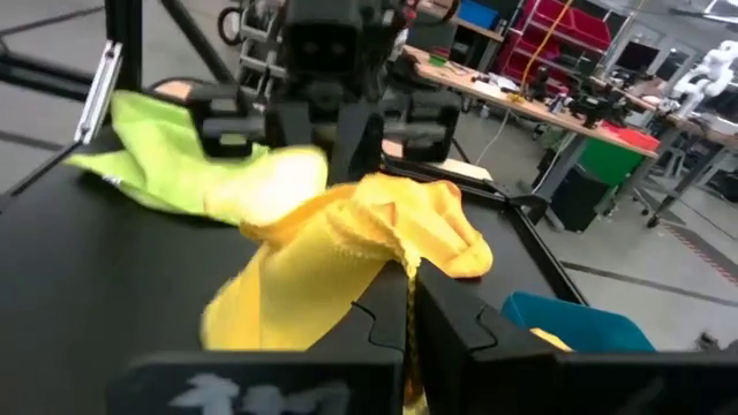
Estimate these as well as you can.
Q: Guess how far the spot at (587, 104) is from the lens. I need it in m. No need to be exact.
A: 2.34 meters
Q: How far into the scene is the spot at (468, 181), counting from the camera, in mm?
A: 782 millimeters
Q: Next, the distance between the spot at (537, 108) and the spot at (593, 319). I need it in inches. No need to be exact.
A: 82 inches
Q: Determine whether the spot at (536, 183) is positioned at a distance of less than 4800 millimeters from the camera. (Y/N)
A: Y
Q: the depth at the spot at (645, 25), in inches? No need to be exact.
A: 159 inches
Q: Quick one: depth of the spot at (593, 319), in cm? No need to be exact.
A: 47 centimeters
